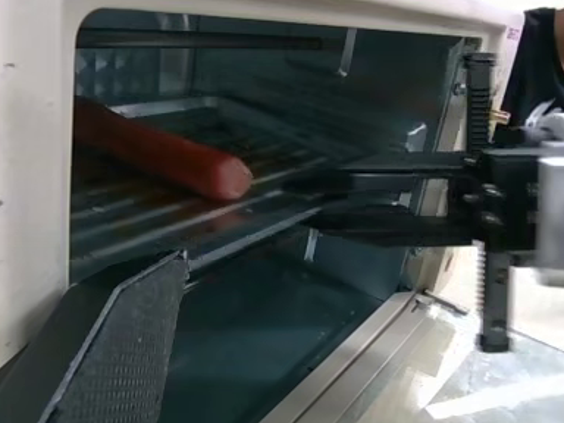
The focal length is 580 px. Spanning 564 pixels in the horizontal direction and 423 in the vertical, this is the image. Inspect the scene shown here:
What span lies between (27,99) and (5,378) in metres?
0.04

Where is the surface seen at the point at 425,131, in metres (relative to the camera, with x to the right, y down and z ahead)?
(0.081, -0.045, 0.324)

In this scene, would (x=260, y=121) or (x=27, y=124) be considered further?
(x=260, y=121)

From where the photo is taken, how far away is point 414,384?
29.5 cm

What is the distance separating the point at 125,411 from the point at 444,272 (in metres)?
0.33

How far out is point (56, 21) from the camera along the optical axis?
0.284ft

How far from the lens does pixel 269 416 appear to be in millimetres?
251

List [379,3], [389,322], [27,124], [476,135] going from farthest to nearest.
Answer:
1. [389,322]
2. [476,135]
3. [379,3]
4. [27,124]

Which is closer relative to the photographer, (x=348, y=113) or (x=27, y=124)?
(x=27, y=124)

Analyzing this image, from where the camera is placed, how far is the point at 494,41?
275 mm

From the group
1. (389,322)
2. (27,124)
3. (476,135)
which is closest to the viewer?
(27,124)

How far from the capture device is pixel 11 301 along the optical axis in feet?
0.30

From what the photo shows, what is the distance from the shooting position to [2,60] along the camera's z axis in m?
0.08

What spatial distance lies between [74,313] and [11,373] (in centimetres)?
1.2

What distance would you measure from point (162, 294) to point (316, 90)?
28.4 centimetres

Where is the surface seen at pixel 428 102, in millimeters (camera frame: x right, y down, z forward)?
(82, -61, 319)

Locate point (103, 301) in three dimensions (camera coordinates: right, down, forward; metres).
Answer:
(-0.023, 0.012, 0.078)

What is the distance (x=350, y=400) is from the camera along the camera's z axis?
273 millimetres

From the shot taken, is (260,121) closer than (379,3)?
No

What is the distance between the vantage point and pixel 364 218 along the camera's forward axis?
0.853 ft

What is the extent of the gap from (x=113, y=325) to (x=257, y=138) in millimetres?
280

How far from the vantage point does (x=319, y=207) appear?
257 millimetres

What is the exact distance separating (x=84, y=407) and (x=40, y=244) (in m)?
0.03
